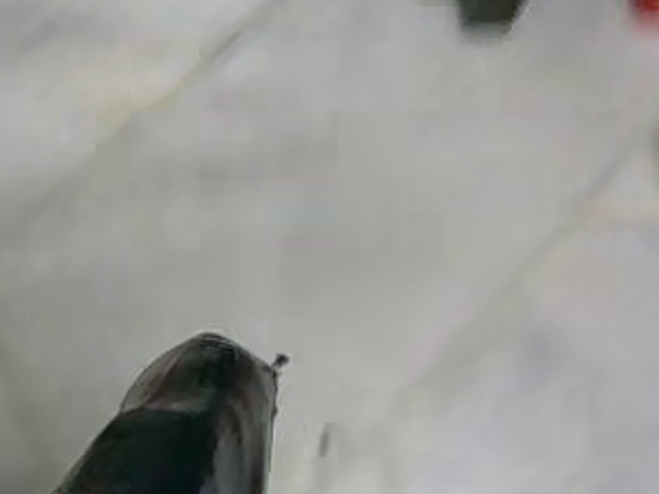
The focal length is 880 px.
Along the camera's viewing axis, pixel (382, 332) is 65.9 cm out.
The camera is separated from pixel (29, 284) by 64.2 cm.
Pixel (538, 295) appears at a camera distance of 67.7 cm.
